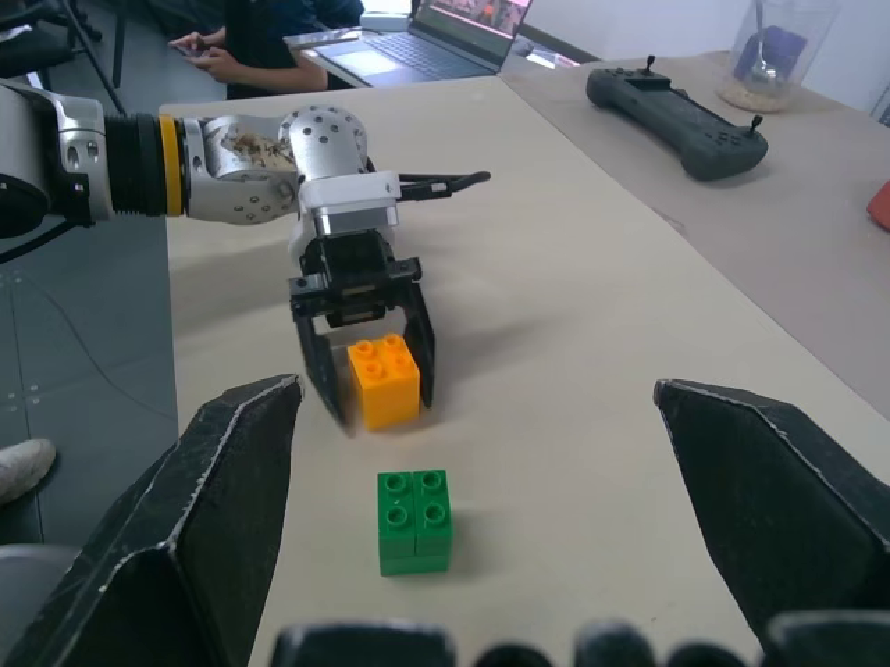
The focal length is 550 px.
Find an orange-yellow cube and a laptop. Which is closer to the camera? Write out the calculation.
Orange-yellow cube: at (384, 368), depth ≈ 28.6 cm
Laptop: at (480, 45), depth ≈ 110.1 cm
Depths: 28.6 < 110.1
Closer to the camera: orange-yellow cube
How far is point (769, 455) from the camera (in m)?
0.07
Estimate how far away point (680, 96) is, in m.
0.61
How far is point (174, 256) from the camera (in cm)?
40.1
